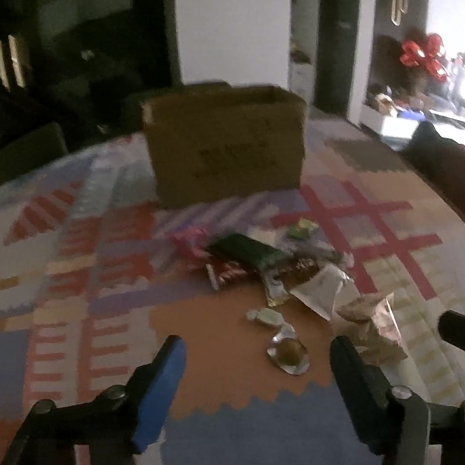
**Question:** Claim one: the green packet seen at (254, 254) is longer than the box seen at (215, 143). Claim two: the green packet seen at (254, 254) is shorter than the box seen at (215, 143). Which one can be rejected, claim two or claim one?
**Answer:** claim one

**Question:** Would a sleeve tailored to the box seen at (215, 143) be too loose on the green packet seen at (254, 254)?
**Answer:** yes

